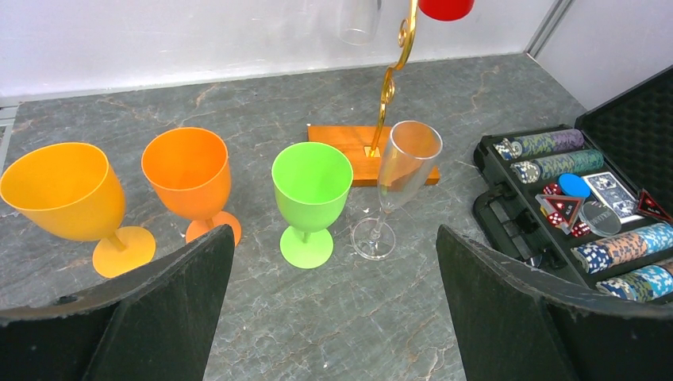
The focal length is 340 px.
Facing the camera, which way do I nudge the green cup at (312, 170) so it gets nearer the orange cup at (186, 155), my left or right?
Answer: right
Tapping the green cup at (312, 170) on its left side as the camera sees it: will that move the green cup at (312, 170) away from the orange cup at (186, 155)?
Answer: yes
